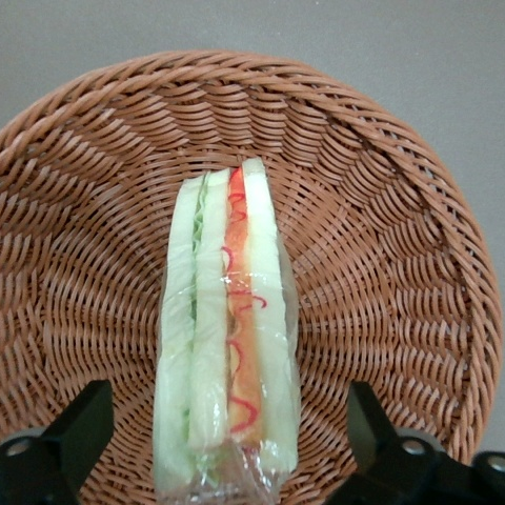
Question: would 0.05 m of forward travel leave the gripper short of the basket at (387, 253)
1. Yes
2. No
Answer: 1

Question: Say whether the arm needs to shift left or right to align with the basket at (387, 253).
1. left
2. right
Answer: 2

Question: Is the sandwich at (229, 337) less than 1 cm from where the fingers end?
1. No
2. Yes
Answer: 1

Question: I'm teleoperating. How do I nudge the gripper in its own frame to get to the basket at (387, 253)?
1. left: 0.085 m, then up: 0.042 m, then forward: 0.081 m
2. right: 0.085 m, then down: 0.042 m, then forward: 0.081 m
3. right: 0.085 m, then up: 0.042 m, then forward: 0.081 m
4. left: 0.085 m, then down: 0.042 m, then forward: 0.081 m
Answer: 3

